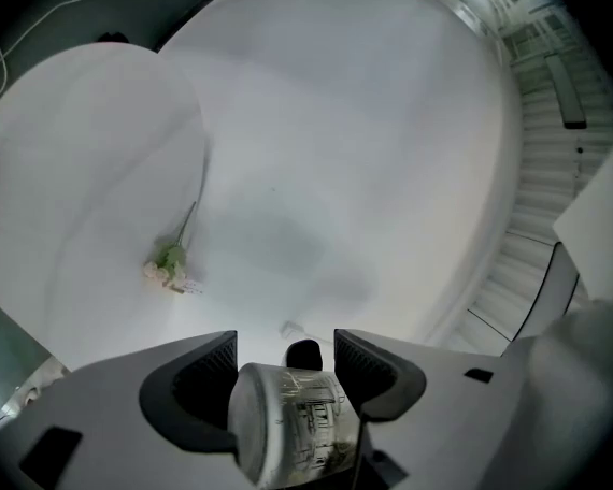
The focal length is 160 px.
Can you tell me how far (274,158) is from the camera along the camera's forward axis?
0.53 metres

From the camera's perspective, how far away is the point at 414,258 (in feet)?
2.31

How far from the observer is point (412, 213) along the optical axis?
649 mm

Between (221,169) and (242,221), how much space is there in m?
0.21

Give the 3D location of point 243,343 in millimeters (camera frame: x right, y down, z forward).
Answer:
(-298, 475, 671)

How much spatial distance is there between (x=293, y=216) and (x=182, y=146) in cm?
40.0

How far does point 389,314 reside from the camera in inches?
29.87

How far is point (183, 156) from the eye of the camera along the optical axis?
0.30 metres

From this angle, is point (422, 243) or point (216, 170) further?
point (422, 243)

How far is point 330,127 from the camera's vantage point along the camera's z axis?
52.7cm

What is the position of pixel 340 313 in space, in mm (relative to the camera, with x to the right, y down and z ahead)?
(158, 313, 705)

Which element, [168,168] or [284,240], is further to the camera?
[284,240]

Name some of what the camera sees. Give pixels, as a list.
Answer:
- small bottle (294, 429)

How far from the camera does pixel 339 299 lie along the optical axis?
2.254 ft

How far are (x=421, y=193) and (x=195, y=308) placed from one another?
113.0 centimetres

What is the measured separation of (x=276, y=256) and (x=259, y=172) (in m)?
0.31

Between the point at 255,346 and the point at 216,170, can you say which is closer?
the point at 216,170

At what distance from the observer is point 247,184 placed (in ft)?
1.75
